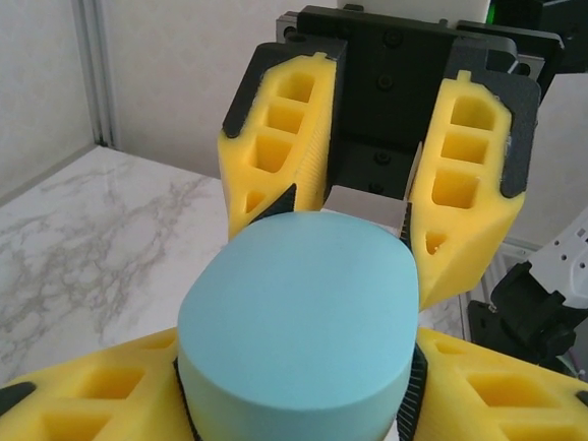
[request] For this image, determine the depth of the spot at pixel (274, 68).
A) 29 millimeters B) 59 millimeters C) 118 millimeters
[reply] C
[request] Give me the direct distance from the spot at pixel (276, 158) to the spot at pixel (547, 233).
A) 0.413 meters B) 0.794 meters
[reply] B
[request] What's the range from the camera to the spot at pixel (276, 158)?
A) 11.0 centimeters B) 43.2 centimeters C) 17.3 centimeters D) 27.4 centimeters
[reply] A
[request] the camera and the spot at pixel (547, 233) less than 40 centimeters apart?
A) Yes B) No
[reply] B
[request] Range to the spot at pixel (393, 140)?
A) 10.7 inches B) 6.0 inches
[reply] B
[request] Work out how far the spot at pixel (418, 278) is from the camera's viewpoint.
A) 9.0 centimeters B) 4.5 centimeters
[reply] A
